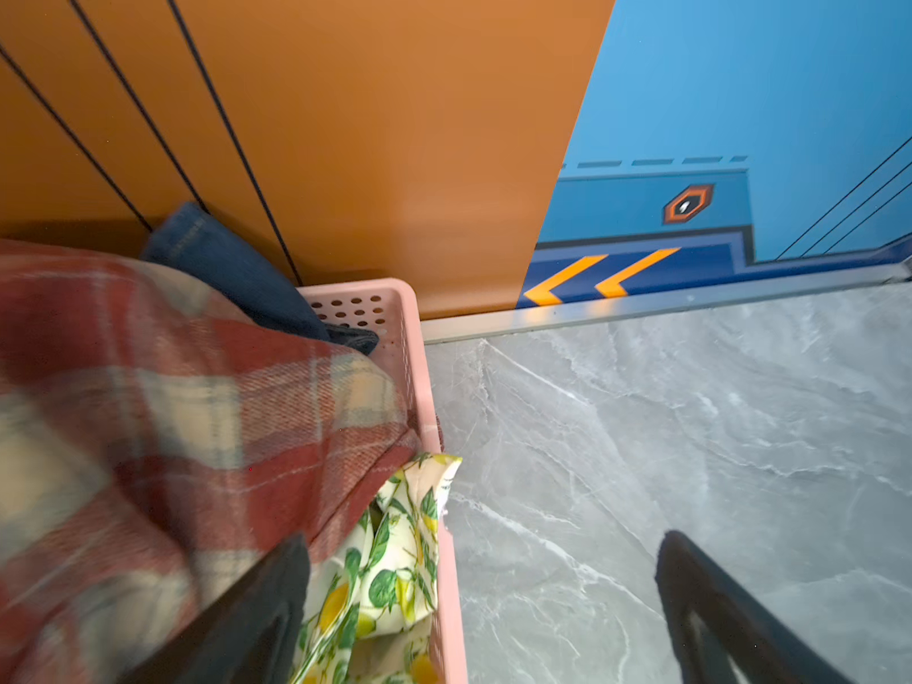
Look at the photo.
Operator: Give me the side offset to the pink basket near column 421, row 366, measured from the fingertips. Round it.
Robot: The TCP must translate sideways to align with the pink basket, by 4 cm to the left.
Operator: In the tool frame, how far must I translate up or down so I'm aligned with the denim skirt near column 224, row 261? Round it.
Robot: The gripper's vertical error to the denim skirt near column 224, row 261, expressed in its own frame, is 2 cm up.
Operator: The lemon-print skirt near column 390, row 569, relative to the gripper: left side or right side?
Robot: The lemon-print skirt near column 390, row 569 lies to the gripper's left.
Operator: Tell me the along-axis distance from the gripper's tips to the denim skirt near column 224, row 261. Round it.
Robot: The fingertips would draw even with the denim skirt near column 224, row 261 after a forward move of 17 cm.
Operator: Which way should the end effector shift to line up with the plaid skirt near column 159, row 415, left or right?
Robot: The plaid skirt near column 159, row 415 lies to the gripper's left.
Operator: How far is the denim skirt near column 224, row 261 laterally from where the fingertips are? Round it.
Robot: The off-center distance of the denim skirt near column 224, row 261 from the gripper centerline is 16 cm to the left.
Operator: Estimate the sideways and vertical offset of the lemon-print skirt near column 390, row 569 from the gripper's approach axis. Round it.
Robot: To center the lemon-print skirt near column 390, row 569 on the tool axis, the gripper moves 5 cm to the left and 13 cm down.
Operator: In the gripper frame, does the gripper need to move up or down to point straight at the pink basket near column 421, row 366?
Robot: To aim directly at the pink basket near column 421, row 366, the end effector must shift, in its own frame, down.
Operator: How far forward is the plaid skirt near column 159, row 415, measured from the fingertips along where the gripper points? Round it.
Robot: Projected onto the approach axis, the distance from the fingertips to the plaid skirt near column 159, row 415 comes to 9 cm.
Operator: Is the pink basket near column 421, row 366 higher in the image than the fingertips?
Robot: Yes.
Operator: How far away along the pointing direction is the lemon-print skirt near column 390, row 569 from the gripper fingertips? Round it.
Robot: The along-axis distance from the fingertips to the lemon-print skirt near column 390, row 569 works out to 8 cm.
